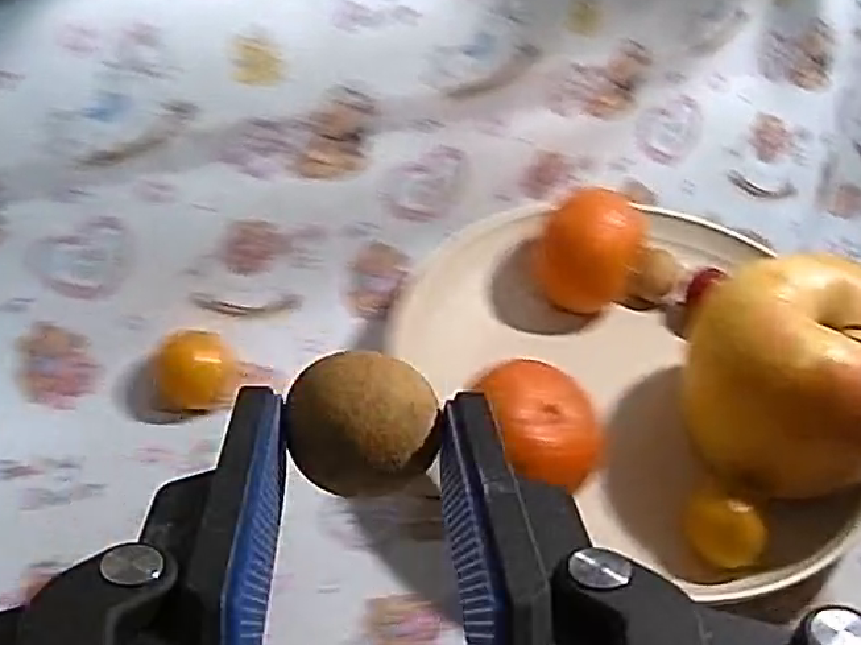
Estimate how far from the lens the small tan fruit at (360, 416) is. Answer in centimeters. 11.3 centimeters
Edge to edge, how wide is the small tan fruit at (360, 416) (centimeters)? 2.2 centimeters
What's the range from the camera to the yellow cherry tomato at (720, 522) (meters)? 0.216 meters
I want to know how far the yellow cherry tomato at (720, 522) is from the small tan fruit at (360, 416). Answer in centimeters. 16.6 centimeters
